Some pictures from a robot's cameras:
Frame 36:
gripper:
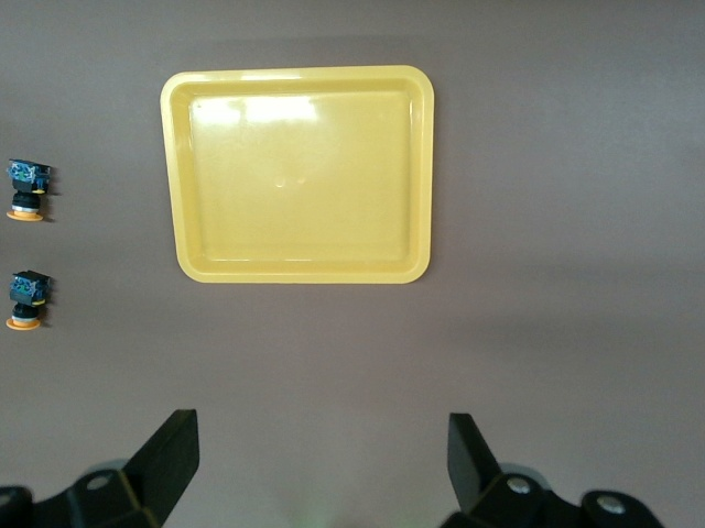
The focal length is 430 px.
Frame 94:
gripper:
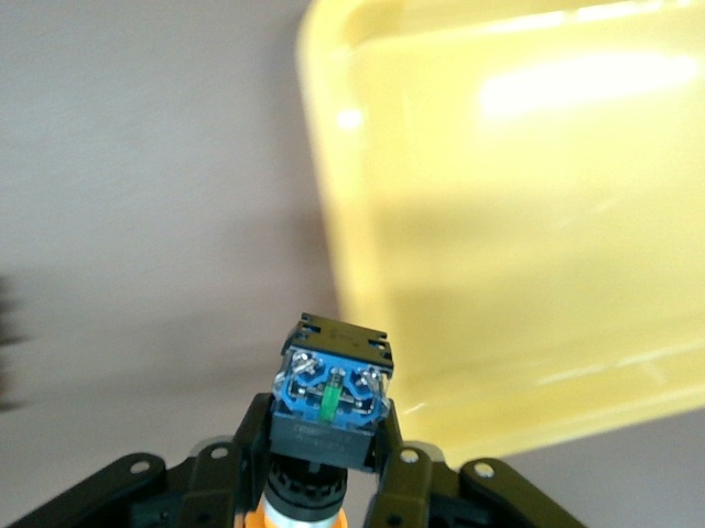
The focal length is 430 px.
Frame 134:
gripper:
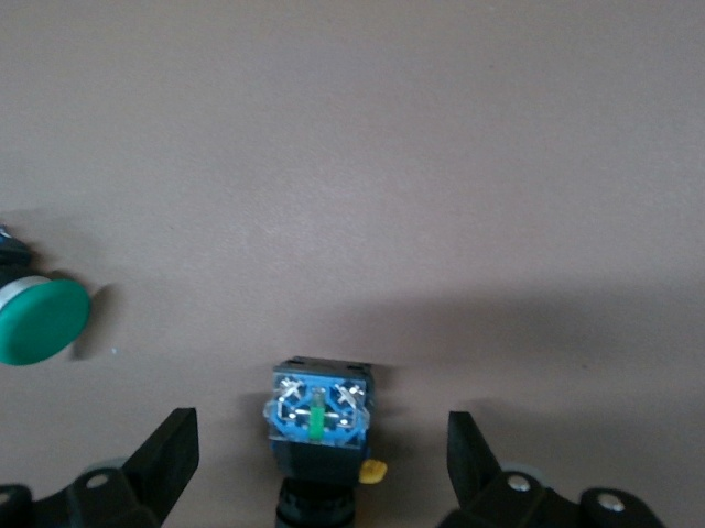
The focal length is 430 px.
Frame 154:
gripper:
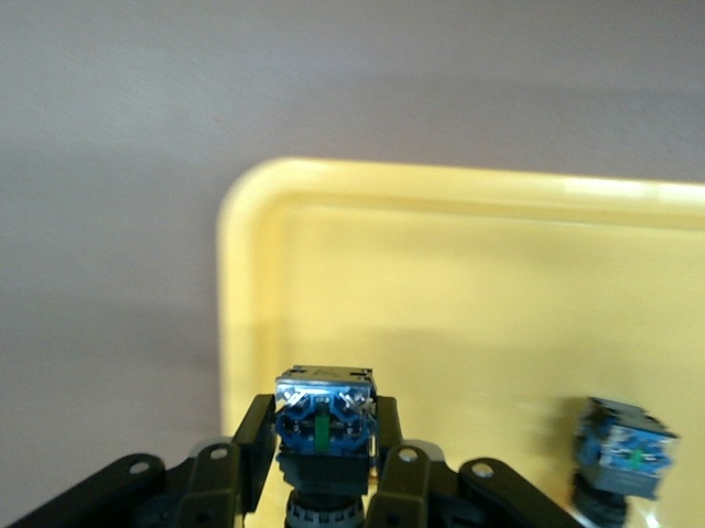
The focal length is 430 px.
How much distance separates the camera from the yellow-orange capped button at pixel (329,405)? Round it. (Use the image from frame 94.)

Around 13 centimeters

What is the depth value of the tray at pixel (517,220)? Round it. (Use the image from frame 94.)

Around 25 centimeters

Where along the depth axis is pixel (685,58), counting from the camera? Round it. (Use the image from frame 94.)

Around 24 centimeters

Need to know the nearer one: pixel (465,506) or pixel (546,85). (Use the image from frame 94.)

Pixel (465,506)

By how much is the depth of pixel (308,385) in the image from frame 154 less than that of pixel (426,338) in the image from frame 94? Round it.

12 centimeters

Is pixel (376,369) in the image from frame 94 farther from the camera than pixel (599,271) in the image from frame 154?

No

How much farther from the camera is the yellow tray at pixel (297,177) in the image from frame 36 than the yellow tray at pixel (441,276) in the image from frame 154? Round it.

33 centimeters

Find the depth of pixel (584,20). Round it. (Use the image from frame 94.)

Around 23 centimeters

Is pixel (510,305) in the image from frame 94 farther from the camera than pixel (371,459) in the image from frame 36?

No

